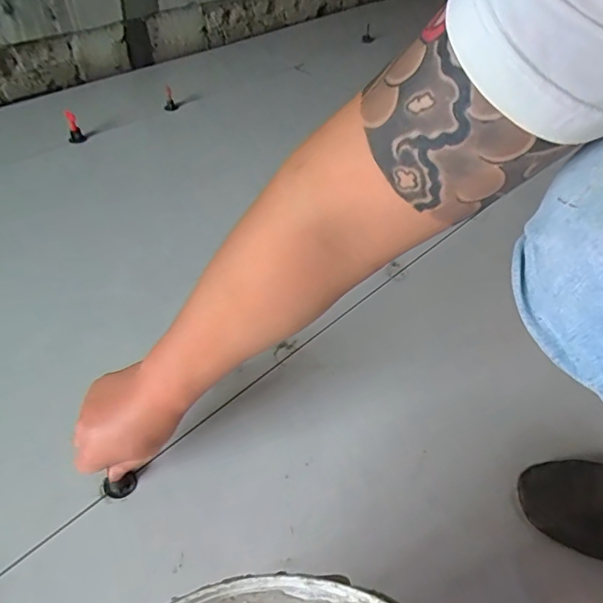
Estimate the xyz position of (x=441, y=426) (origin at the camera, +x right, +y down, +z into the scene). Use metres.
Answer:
(0.168, 0.150, 0.589)

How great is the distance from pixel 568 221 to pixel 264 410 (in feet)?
1.48

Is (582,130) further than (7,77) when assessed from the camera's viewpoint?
No

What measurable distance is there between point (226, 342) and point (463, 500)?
1.119ft

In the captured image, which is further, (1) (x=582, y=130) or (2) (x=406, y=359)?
(2) (x=406, y=359)

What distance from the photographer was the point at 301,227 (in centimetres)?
29.0

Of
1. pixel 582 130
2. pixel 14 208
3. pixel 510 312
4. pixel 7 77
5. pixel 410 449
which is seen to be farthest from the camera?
pixel 7 77

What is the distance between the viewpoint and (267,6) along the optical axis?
1.53m

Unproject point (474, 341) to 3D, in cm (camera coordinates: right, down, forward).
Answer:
(22.7, 5.3, 64.6)

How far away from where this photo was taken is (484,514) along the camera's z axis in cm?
52.0

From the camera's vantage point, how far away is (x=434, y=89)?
0.22 metres

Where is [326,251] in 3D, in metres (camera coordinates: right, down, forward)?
(0.015, -0.030, 0.296)

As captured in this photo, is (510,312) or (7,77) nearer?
(510,312)

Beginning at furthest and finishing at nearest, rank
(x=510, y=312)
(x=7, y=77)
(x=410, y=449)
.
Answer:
(x=7, y=77)
(x=510, y=312)
(x=410, y=449)

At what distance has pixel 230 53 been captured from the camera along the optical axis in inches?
59.47

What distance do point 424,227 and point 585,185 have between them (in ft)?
0.26

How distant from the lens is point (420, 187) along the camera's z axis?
0.24m

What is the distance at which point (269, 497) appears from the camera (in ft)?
1.75

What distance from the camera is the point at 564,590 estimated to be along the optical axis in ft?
1.54

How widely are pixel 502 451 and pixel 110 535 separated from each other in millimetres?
433

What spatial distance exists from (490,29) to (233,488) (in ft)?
1.61

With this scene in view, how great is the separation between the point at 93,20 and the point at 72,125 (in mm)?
356

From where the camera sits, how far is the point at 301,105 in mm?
1458
